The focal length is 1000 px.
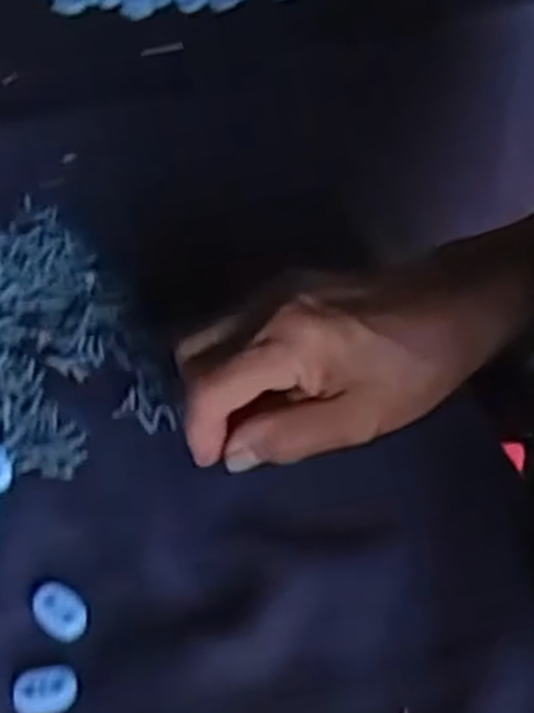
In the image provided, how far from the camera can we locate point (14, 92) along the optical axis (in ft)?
2.003

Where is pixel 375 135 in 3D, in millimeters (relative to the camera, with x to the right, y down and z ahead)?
(75, -153, 686)

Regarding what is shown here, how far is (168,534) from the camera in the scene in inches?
15.89

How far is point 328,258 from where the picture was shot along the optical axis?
2.441 ft

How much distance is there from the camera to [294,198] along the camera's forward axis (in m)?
0.707

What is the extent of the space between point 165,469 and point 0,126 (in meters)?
0.274

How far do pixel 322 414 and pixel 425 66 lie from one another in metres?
0.366

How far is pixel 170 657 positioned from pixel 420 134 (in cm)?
44.5

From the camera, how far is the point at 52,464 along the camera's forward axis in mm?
425

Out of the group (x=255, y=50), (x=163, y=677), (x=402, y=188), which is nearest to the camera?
(x=163, y=677)

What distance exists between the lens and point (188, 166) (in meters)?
0.665

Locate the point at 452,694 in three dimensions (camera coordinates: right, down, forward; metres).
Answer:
(0.066, 0.120, 0.353)

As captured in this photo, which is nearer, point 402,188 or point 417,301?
point 417,301

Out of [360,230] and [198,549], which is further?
[360,230]

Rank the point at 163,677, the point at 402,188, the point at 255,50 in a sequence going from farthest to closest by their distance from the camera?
the point at 402,188 > the point at 255,50 > the point at 163,677

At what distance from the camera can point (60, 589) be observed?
1.264 feet

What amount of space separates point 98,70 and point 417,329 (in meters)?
0.342

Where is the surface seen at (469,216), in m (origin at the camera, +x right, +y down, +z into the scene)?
(0.153, -0.106, 0.747)

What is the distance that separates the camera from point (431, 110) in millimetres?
682

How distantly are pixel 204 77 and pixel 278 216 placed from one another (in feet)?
0.424

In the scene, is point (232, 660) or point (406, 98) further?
point (406, 98)

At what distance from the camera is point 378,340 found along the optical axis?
0.353m

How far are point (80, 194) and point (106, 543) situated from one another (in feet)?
1.040
